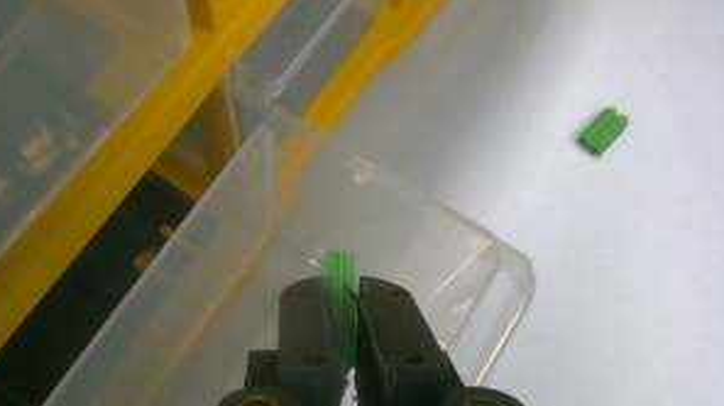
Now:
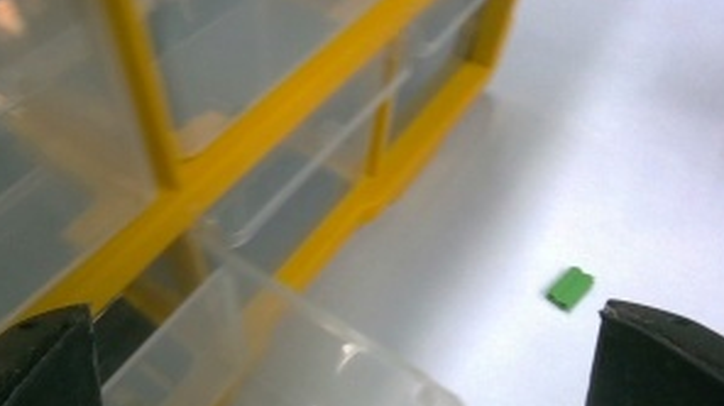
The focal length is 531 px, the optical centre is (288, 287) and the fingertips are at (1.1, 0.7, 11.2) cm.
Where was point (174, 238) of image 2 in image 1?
[211, 90]
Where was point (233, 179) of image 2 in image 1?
[269, 16]
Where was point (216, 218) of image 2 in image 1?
[249, 64]
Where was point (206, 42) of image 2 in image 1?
out of view
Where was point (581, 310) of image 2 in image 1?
[610, 155]
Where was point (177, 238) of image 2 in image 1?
[213, 90]
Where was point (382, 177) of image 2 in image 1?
[408, 8]
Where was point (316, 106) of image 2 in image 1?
out of view
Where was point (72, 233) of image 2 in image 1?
[100, 84]
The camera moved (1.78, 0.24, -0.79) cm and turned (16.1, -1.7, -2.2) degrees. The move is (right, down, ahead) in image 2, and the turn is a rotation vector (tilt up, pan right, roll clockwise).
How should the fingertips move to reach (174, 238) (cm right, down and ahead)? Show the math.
In image 1: (211, 90)
Lens distortion: small
Without the rotation = (211, 90) rotated by (-16.1, 1.7, 2.2) degrees = (236, 246)
Parallax in x = 236 - 174 = 62 px
Pixels from centre = 236 - 288 = -52 px
Depth = (focal length * move right - pixels from centre * move ahead) / parallax = (531 * 1.78 - (-52) * (-0.79)) / 62 = (945.18 - 41.08) / 62 = 904.1 / 62 = 14.6 cm
Right of the camera = (x - centre x) * depth / focal length = (174 - 288) * 14.6 / 531 = -3.1 cm
Down from the camera = (y - centre y) * depth / focal length = (238 - 287) * 14.6 / 531 = -1.3 cm
Offset = (right, down, depth) - fingertips = (-3.1, -1.3, 14.6) - (1.1, 0.7, 11.2) = (-4.2, -2.0, 3.4) cm
Between the fingers? no
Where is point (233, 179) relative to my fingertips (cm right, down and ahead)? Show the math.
In image 1: (269, 16)
Lens distortion: small
Without the rotation = (269, 16) rotated by (-16.1, 1.7, 2.2) degrees = (293, 184)
Parallax in x = 293 - 233 = 60 px
Pixels from centre = 293 - 288 = 5 px
Depth = (focal length * move right - pixels from centre * move ahead) / parallax = (531 * 1.78 - 5 * (-0.79)) / 60 = (945.18 - (-3.95)) / 60 = 949.13 / 60 = 15.8 cm
Right of the camera = (x - centre x) * depth / focal length = (233 - 288) * 15.8 / 531 = -1.6 cm
Down from the camera = (y - centre y) * depth / focal length = (179 - 287) * 15.8 / 531 = -3.2 cm
Offset = (right, down, depth) - fingertips = (-1.6, -3.2, 15.8) - (1.1, 0.7, 11.2) = (-2.7, -3.9, 4.6) cm
Between the fingers? no
